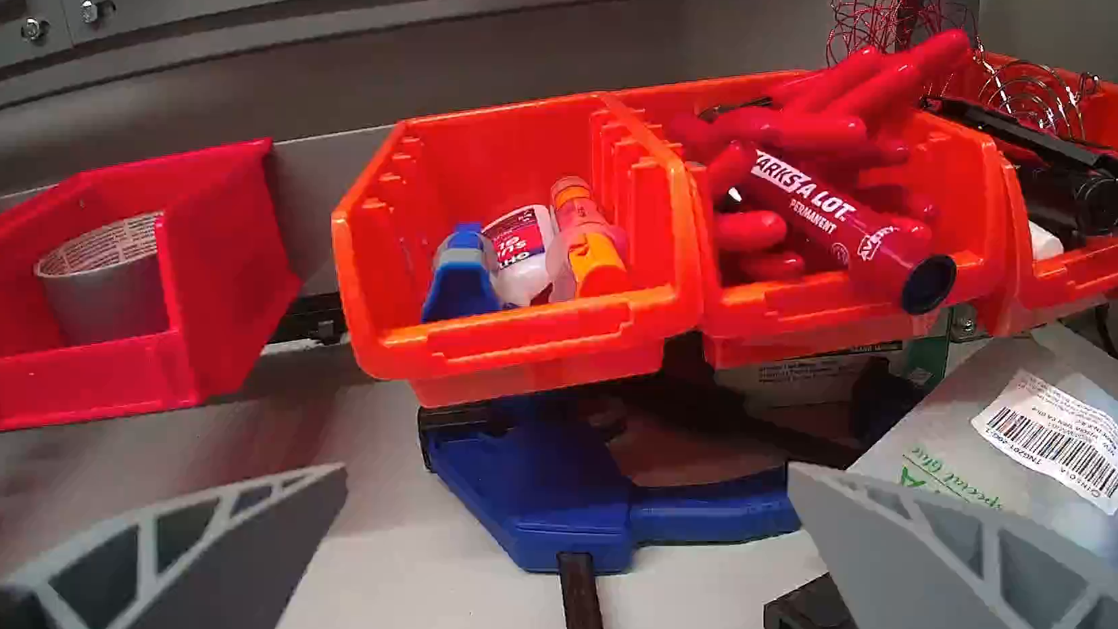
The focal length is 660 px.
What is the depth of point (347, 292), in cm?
18.1
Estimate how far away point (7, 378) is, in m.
0.209
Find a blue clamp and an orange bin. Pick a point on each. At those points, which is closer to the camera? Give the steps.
Blue clamp: at (539, 477), depth ≈ 27.5 cm
Orange bin: at (454, 169), depth ≈ 32.0 cm
Depths: 27.5 < 32.0
Closer: blue clamp
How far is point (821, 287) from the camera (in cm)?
20.1
